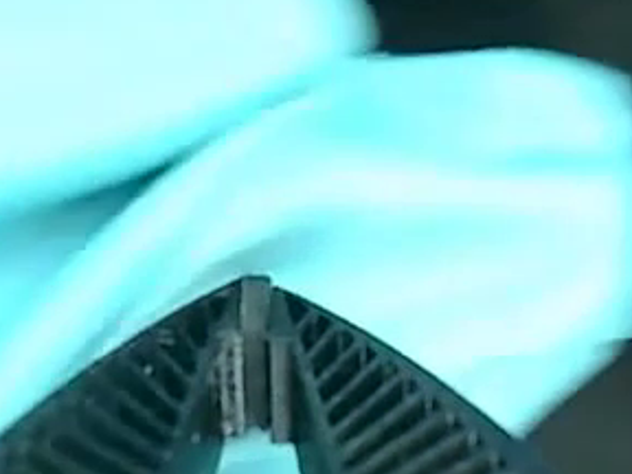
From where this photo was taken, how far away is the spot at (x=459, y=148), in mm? 135 millimeters
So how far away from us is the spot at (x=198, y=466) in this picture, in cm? 11.2 centimeters
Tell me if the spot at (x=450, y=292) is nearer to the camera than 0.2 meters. Yes
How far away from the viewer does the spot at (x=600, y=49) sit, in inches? 5.9 inches
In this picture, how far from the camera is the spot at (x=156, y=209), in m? 0.128 meters
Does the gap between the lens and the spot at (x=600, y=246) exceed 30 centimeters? No
